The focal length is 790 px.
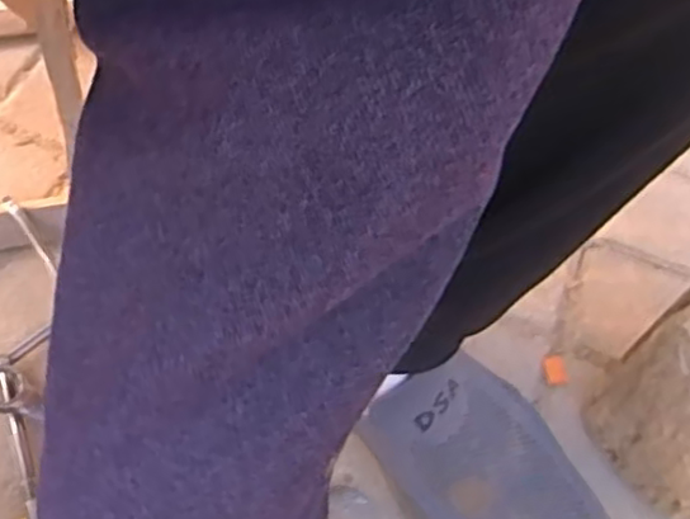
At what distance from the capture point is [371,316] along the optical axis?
8.10 inches

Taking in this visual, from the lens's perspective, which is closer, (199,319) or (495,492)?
(199,319)

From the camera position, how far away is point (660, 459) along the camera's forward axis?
0.491 m

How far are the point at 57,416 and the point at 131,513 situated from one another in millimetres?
38

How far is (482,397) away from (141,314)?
33.6 centimetres

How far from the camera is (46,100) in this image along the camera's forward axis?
2.241 ft

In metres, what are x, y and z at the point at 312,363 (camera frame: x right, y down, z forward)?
(-0.009, 0.027, 0.207)

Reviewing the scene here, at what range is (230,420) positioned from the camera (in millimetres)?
211

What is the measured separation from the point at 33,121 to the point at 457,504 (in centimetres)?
46.7

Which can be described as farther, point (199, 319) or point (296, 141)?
point (199, 319)

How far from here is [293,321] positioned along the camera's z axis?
0.612 feet

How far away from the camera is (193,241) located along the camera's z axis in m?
0.196

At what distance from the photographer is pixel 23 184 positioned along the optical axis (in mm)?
626

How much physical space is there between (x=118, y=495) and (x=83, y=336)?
0.045 meters

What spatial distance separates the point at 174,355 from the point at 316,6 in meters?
0.090

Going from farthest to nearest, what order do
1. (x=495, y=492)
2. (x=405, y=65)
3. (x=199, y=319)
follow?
(x=495, y=492)
(x=199, y=319)
(x=405, y=65)

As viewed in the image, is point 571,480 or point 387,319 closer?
point 387,319

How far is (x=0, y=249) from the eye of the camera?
0.579m

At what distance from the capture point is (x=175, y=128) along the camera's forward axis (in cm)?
18.9

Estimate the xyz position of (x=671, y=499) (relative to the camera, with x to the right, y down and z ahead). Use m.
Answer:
(0.190, 0.142, 0.505)

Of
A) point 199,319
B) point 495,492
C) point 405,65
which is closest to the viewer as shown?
point 405,65

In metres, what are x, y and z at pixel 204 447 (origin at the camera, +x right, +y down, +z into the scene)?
(-0.039, 0.050, 0.213)

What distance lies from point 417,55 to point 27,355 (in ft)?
1.544
